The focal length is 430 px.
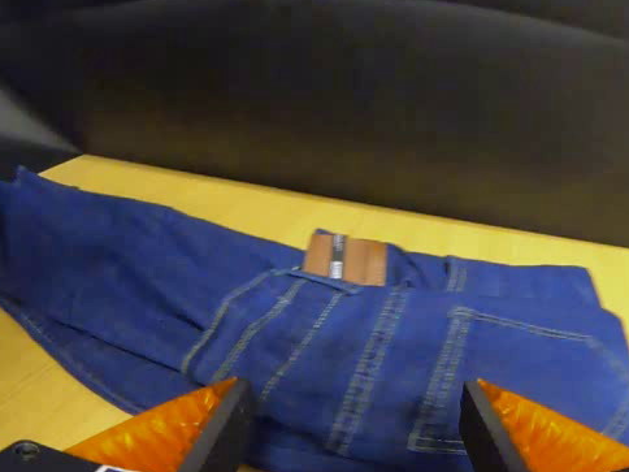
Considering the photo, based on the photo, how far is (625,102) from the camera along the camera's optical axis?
0.814 ft

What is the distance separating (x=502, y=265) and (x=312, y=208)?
216 millimetres

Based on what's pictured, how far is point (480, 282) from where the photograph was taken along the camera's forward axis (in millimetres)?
278

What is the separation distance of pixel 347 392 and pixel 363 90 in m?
0.275

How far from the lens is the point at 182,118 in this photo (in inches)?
17.75

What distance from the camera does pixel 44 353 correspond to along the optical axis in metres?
0.256

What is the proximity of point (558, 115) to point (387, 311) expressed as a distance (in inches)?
8.93

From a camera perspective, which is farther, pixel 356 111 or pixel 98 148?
pixel 98 148

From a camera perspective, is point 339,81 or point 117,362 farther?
point 339,81

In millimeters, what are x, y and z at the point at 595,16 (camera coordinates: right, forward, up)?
(202, 212, 181)

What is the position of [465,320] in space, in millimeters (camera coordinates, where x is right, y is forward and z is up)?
(89, 233, -58)

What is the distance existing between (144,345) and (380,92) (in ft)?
0.952

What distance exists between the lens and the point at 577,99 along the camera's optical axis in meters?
0.267

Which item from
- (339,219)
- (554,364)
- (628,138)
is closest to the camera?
(554,364)

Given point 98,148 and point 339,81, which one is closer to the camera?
point 339,81

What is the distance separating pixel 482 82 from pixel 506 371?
0.804 ft

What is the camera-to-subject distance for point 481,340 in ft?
0.714

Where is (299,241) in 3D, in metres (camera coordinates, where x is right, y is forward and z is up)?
(-0.014, 0.390, -0.006)

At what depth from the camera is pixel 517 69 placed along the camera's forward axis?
10.70 inches

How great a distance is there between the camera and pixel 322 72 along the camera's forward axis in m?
0.340

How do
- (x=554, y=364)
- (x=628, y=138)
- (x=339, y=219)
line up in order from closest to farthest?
1. (x=554, y=364)
2. (x=628, y=138)
3. (x=339, y=219)

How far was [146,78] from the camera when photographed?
419mm

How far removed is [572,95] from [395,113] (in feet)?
0.508
